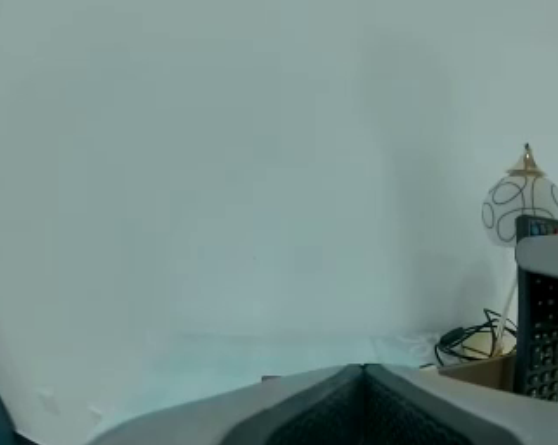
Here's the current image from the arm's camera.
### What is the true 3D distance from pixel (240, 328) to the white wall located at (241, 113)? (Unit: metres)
roughly 0.444 metres

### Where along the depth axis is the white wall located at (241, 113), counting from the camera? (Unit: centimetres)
roughly 53.2 centimetres

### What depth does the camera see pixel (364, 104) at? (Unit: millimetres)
roughly 499 millimetres

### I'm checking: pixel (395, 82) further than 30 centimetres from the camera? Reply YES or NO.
YES

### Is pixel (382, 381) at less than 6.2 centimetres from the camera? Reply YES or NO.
NO

